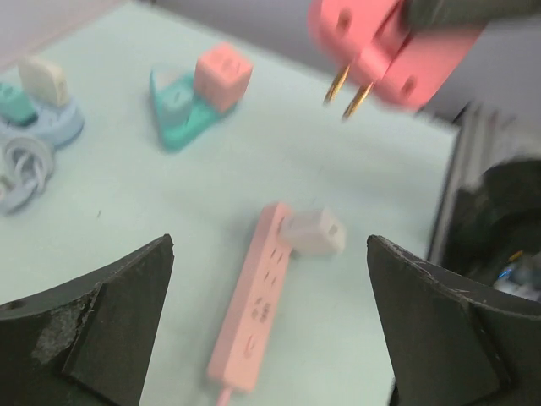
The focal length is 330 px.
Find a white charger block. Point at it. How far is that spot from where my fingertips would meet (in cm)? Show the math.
Where the fingertips would meet: at (269, 245), depth: about 14.9 cm
White charger block: at (314, 232), depth: about 35.4 cm
Forward = object depth - fingertip depth = 35.4 - 14.9 = 20.5 cm
Right of the fingertips: about 4.6 cm
Down from the fingertips: about 1.1 cm
Straight-line distance = sqrt(forward^2 + right^2 + down^2) = sqrt(20.5^2 + 4.6^2 + 1.1^2) = 21.0 cm
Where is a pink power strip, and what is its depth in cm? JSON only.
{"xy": [241, 344], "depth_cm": 31.2}
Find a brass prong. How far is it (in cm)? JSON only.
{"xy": [363, 92], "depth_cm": 15.0}
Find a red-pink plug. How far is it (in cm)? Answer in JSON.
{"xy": [393, 63], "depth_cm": 13.8}
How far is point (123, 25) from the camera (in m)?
0.629
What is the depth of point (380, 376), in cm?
34.4
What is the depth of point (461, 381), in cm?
7.5
